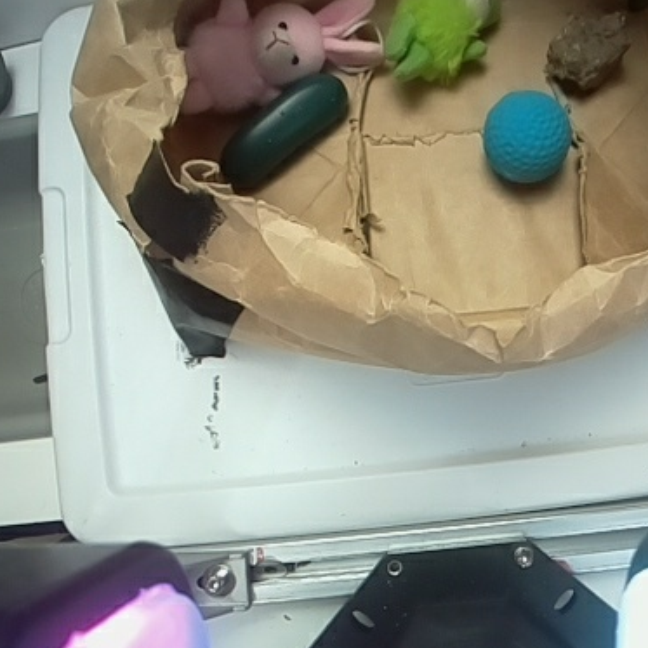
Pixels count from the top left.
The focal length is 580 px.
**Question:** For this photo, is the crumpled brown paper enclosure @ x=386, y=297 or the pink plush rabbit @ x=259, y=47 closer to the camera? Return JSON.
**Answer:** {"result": "crumpled brown paper enclosure"}

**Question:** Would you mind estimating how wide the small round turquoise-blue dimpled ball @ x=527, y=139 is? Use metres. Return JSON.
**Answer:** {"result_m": 0.038}

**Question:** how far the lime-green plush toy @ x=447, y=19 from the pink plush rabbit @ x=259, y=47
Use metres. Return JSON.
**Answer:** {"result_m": 0.086}

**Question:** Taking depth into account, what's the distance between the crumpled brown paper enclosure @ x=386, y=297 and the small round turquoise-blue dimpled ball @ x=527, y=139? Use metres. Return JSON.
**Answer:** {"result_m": 0.130}

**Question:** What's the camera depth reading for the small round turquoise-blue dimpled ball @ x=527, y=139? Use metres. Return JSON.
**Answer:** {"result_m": 0.243}

